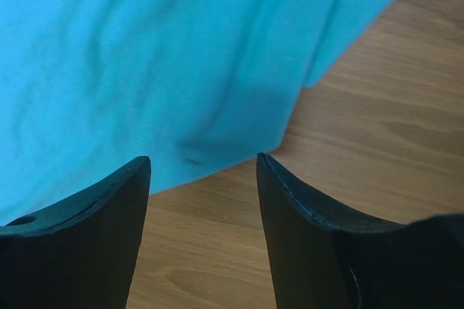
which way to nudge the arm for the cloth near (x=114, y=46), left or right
left
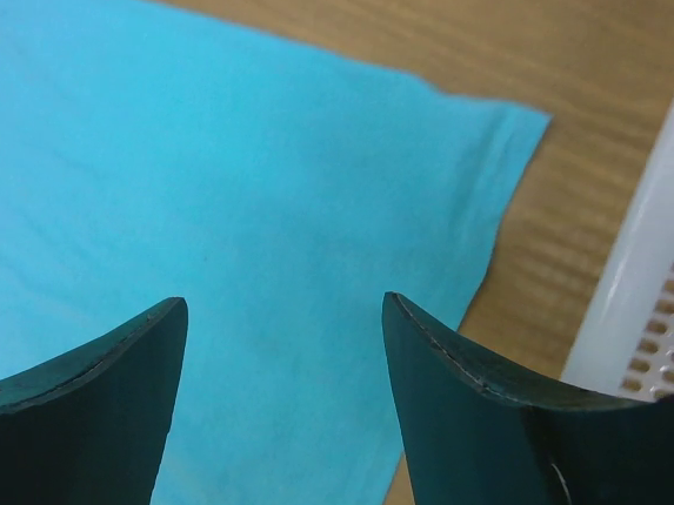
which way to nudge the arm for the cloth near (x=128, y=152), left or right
left
